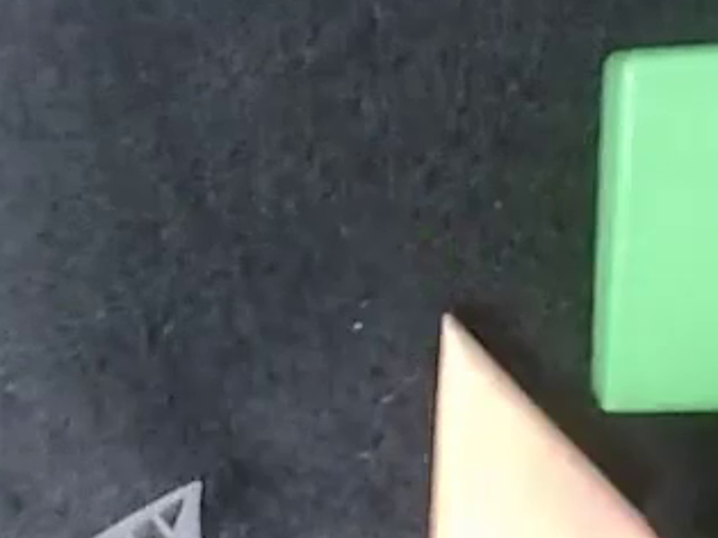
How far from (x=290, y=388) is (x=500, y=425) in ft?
0.07

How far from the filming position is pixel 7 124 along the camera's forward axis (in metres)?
0.11

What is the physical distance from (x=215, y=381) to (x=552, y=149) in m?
0.04

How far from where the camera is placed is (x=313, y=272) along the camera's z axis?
0.11 m

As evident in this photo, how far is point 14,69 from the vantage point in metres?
0.10

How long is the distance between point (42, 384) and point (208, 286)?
0.02 m

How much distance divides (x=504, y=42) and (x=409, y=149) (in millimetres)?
13

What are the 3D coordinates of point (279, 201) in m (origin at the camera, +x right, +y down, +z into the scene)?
(-0.008, -0.007, 0.107)

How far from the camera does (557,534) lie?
4.37 inches

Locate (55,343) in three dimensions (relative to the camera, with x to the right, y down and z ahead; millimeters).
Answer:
(-33, 8, 112)

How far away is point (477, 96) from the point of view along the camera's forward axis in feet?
0.34

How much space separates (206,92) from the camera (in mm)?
105

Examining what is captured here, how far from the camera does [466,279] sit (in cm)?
10.9

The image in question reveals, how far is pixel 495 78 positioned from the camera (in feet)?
0.34

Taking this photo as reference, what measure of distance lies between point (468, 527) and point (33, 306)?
5.3 centimetres

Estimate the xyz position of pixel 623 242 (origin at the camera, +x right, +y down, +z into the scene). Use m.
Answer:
(0.024, -0.002, 0.097)

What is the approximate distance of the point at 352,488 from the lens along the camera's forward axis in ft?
0.38

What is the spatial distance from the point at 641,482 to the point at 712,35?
0.05 metres
